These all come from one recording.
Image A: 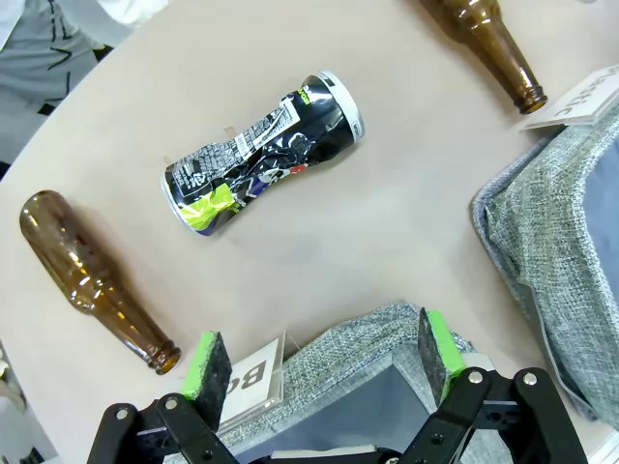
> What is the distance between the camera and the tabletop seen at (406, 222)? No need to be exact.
The tabletop seen at (406, 222) appears at a camera distance of 239 mm.
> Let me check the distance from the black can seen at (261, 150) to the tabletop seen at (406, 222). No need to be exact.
The tabletop seen at (406, 222) lies at a distance from the black can seen at (261, 150) of about 110 mm.
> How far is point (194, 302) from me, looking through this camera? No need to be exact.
The distance between the camera and point (194, 302) comes out to 255 mm.
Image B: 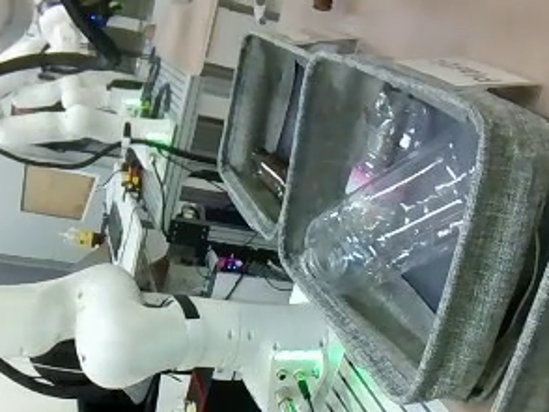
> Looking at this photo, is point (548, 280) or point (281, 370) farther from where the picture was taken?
Of the two, point (548, 280) and point (281, 370), the farther is point (281, 370).
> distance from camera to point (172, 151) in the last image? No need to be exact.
Point (172, 151) in the last image lies at roughly 2256 mm from the camera.
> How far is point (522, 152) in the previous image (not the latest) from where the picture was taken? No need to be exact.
Along the camera's viewing axis, point (522, 152) in the previous image (not the latest) is 230 mm out.
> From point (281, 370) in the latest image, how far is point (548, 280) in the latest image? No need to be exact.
The real-world distance between point (281, 370) in the latest image and point (548, 280) in the latest image is approximately 724 mm.
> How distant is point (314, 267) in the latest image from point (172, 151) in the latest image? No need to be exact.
In the real scene, point (172, 151) in the latest image and point (314, 267) in the latest image are separated by 1677 mm, point to point.
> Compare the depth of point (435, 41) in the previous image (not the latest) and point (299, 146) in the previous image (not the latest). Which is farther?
Of the two, point (435, 41) in the previous image (not the latest) and point (299, 146) in the previous image (not the latest), the farther is point (435, 41) in the previous image (not the latest).
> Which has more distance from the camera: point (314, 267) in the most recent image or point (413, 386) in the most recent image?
Of point (413, 386) in the most recent image and point (314, 267) in the most recent image, the one sitting further away is point (314, 267) in the most recent image.
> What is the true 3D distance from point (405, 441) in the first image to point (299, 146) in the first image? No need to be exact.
The distance from point (405, 441) in the first image to point (299, 146) in the first image is 219 mm.
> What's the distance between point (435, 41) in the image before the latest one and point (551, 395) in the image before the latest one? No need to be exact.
Going straight from point (435, 41) in the image before the latest one to point (551, 395) in the image before the latest one covers 273 mm.
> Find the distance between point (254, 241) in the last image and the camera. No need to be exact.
In camera coordinates, point (254, 241) in the last image has a depth of 2644 mm.
